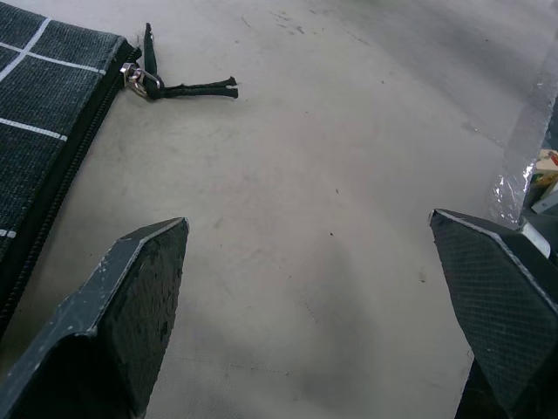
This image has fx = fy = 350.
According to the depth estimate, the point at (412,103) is 0.203 meters from the camera.
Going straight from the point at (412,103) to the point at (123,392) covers 0.201 meters.
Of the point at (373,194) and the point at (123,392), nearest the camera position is the point at (123,392).
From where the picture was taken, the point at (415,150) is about 0.182 meters away.
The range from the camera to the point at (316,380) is 0.112 meters.
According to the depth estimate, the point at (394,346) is 0.123 meters from the camera.
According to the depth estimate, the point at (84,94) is 0.136 meters from the camera.
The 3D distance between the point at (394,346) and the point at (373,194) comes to 0.067 meters.
